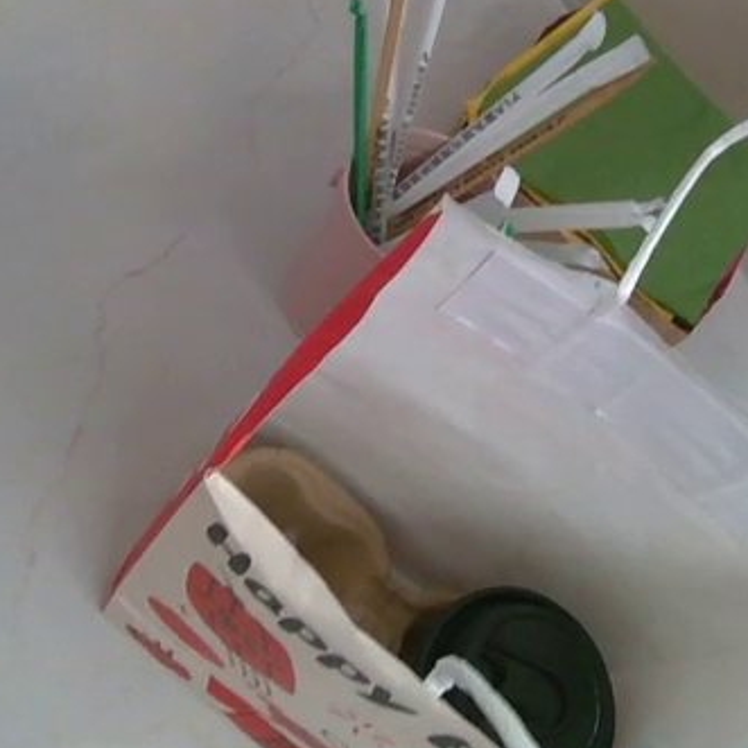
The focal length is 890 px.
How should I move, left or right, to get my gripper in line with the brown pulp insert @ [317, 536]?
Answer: left
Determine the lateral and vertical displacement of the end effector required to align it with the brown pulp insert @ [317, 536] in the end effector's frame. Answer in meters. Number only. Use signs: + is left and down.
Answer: 0.04, 0.23
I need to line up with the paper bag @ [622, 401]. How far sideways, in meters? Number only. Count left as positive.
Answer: -0.07
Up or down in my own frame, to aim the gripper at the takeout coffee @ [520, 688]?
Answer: down
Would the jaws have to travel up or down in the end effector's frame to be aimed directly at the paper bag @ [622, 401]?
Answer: down
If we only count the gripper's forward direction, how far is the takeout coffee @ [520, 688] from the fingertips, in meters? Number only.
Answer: 0.18
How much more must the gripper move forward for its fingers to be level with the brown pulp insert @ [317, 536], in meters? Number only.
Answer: 0.28
